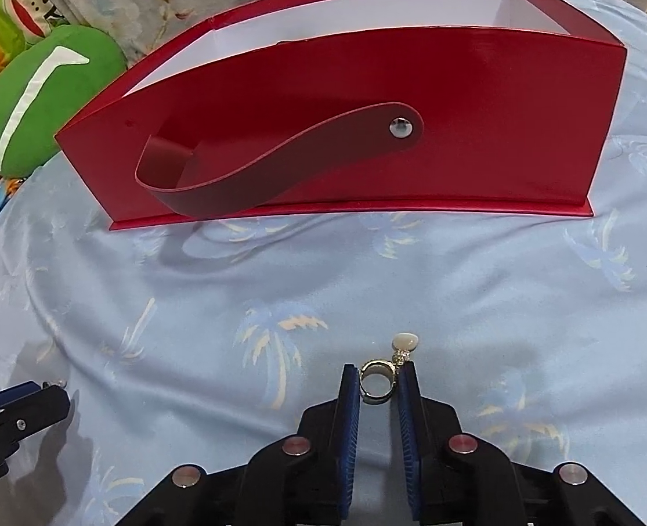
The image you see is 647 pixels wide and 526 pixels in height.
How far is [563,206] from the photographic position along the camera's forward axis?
0.15 meters

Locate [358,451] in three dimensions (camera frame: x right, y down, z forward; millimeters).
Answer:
(10, 64, 110)

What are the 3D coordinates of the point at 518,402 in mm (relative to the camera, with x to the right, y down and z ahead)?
(66, 48, 104)

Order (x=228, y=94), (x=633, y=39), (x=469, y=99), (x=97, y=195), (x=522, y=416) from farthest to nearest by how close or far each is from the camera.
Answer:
(x=633, y=39)
(x=97, y=195)
(x=228, y=94)
(x=469, y=99)
(x=522, y=416)

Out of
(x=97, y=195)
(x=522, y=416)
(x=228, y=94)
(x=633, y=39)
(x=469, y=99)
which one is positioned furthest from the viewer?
(x=633, y=39)

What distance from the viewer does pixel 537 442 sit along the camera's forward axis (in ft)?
0.30

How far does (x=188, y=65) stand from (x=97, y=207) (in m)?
0.17

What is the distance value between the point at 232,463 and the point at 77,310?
0.538ft

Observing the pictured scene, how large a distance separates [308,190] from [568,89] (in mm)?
134

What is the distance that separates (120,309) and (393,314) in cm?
15.7

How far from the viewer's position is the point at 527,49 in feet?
0.33

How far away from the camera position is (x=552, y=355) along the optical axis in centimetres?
11.0

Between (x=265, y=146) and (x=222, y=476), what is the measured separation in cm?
14.4

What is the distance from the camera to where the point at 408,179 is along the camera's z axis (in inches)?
6.56

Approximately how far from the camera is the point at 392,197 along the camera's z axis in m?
0.18

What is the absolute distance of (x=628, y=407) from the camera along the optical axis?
0.285 ft

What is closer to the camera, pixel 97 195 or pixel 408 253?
pixel 408 253

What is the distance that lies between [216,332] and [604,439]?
0.542ft

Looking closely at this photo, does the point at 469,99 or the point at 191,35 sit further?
the point at 191,35

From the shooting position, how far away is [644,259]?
0.394ft

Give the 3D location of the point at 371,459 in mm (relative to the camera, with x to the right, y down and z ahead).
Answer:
(14, 66, 107)

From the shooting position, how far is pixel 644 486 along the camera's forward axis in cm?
6.7

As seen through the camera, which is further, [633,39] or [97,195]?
[633,39]
